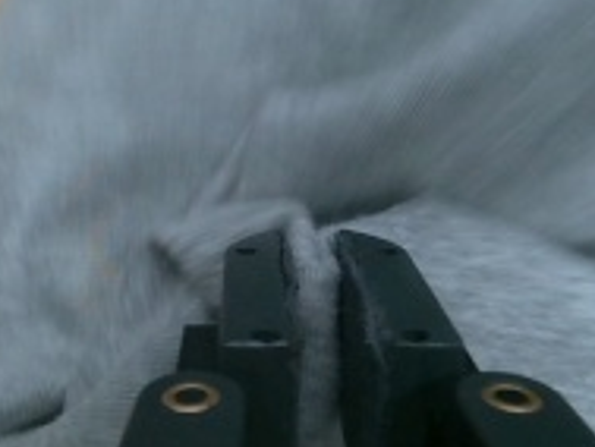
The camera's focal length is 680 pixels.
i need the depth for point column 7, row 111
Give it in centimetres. I'd say 14.0 centimetres.
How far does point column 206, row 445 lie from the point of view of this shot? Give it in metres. Somewhere near 0.063 metres.
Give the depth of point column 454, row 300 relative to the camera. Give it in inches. Approximately 4.6 inches.
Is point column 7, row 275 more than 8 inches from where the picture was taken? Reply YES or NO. NO.
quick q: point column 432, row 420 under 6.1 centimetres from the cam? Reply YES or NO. NO.
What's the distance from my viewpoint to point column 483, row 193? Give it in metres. Looks like 0.133 metres.
